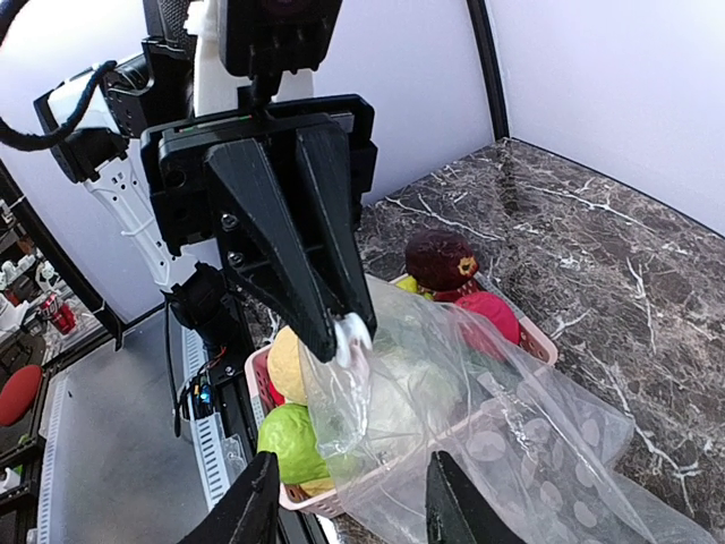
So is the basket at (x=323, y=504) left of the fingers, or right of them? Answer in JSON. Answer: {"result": "left"}
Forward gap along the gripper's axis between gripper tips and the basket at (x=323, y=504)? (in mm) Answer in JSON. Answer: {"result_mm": 129}
